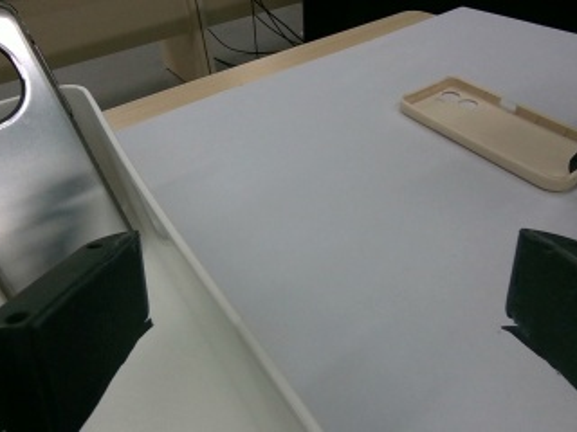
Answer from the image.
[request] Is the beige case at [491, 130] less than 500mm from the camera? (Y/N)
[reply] Y
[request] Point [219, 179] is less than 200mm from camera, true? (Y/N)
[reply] N
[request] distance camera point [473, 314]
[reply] 219mm
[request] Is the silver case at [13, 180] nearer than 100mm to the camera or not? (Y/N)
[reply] N
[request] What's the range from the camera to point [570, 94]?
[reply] 385mm
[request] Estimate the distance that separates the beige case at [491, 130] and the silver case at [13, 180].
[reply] 371mm
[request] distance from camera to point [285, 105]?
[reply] 409mm
